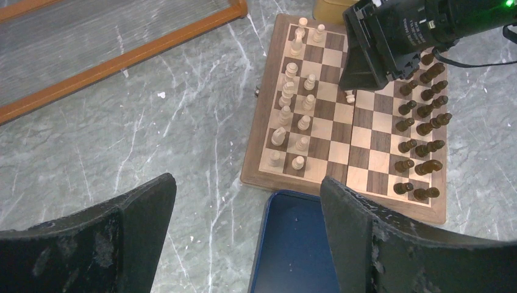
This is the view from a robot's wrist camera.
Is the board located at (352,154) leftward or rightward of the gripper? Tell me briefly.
That's right.
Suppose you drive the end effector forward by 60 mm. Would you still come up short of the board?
Yep.
